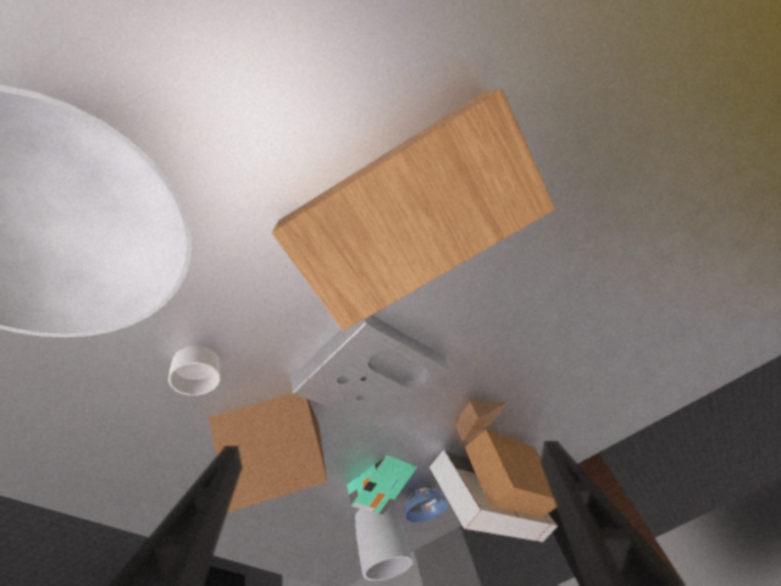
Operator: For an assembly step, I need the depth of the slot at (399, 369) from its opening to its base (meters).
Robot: 0.009
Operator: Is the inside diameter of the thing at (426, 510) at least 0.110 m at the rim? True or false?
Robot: false
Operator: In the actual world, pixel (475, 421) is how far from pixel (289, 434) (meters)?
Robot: 0.201
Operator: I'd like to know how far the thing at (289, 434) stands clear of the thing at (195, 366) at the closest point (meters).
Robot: 0.055
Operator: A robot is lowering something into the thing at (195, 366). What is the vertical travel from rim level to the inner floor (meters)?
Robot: 0.015
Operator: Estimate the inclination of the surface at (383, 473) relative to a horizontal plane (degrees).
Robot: 21
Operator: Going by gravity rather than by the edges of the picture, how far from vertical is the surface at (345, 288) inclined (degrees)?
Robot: 72
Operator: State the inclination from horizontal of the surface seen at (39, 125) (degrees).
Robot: 32
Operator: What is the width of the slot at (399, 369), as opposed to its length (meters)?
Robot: 0.029
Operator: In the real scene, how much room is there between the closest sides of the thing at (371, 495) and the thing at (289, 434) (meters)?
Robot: 0.113
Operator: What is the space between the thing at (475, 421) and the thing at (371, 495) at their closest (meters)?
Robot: 0.083
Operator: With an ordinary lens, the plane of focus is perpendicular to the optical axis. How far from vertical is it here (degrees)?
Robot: 49
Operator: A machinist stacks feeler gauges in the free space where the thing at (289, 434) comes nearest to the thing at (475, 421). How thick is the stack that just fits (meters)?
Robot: 0.164
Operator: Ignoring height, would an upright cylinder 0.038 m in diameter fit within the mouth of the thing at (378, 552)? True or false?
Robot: true
